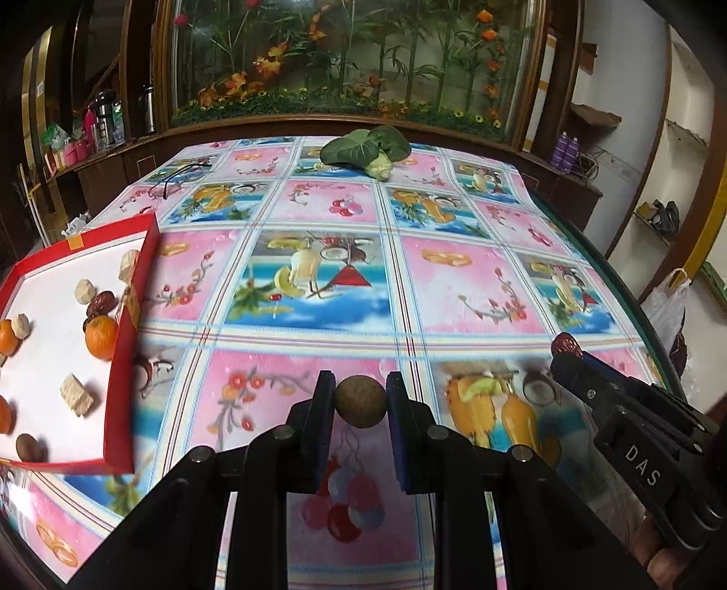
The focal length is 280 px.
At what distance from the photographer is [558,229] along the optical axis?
15.31 inches

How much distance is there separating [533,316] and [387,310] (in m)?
0.138

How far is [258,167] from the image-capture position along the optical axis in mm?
411

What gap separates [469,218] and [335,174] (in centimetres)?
21.4

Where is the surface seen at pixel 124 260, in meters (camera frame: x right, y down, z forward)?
(-0.205, -0.041, 0.178)

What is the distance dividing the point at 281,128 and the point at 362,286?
1133mm

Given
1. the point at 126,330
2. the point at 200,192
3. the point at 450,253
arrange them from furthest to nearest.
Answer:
the point at 200,192
the point at 450,253
the point at 126,330

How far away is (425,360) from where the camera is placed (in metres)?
0.179

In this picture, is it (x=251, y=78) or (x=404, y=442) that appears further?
(x=251, y=78)

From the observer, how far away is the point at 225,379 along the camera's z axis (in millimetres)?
153

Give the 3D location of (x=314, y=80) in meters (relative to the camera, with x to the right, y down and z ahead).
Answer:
(-0.207, -1.016, 0.939)

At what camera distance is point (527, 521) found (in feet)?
0.135

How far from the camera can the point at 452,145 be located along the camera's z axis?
1081 mm

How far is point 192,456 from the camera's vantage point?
0.061 metres

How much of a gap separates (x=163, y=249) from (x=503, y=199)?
1.717 feet

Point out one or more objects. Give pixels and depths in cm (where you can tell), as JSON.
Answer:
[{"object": "small round brown fruit", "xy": [360, 400], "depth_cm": 10.7}, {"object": "red-rimmed white tray", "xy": [123, 336], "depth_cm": 13.4}, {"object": "date", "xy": [101, 303]}, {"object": "colourful fruit-print cloth", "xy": [455, 272], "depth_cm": 24.9}, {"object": "leafy green vegetable", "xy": [368, 148], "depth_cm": 37.6}]

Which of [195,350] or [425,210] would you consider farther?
[425,210]

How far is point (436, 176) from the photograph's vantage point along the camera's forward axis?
0.449 m
